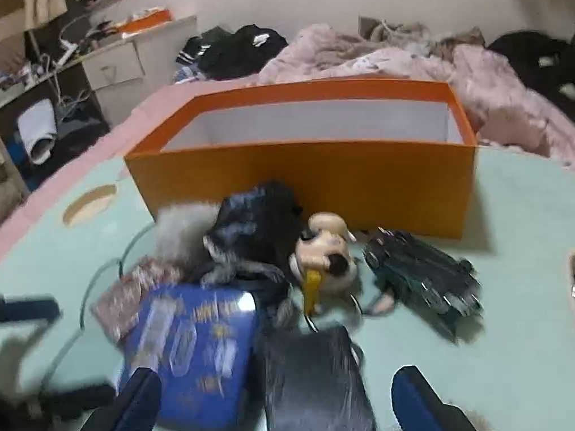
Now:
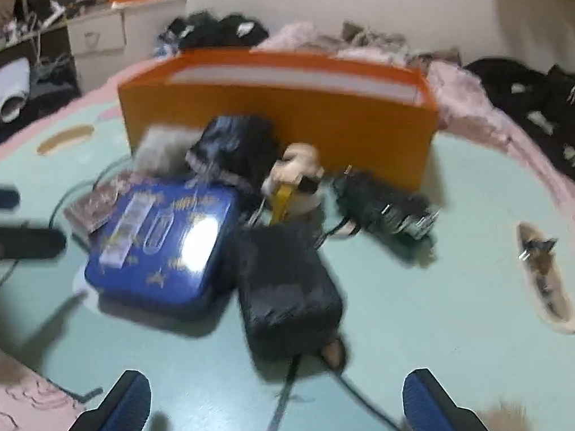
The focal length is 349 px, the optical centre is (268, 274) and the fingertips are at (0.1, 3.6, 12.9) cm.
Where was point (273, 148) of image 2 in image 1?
[296, 217]
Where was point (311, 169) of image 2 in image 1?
[340, 246]
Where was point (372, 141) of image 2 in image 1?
[405, 191]
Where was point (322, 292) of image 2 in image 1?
[351, 415]
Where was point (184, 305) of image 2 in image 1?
[219, 429]
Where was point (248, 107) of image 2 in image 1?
[266, 166]
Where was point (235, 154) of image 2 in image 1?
[255, 237]
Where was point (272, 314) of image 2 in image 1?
out of view
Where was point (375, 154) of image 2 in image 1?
[410, 203]
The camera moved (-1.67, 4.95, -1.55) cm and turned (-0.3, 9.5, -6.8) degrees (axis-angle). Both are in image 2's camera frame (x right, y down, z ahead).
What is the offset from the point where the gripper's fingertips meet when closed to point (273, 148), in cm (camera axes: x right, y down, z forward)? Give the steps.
Same point in image 1: (296, 217)
Lens distortion: too large to triangulate
Estimated depth ≈ 22.9 cm
Right of the camera ≈ 0.4 cm
Down from the camera ≈ -8.7 cm
Offset = (right, down, depth) − fingertips = (0.4, -8.7, 22.9) − (0.1, 3.6, 12.9) = (0.3, -12.3, 10.0) cm
Between the fingers? no
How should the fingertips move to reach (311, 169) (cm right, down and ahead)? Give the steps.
Same point in image 1: (340, 246)
Lens distortion: small
With the camera's turn undone = (340, 246) rotated by (0.3, -9.5, 6.8) degrees = (284, 250)
Parallax in y = 250 − 169 = 81 px
Pixels from centre = 250 − 274 = -24 px
Depth = (focal length × move down − pixels from centre × move ahead) / parallax = (349 × 4.95 − (-24) × (-1.55)) / 81 = (1727.55 − 37.2) / 81 = 1690.35 / 81 = 20.9 cm
Right of the camera ≈ 2.7 cm
Down from the camera ≈ -6.5 cm
Offset = (right, down, depth) − fingertips = (2.7, -6.5, 20.9) − (0.1, 3.6, 12.9) = (2.6, -10.1, 8.0) cm
Between the fingers? no
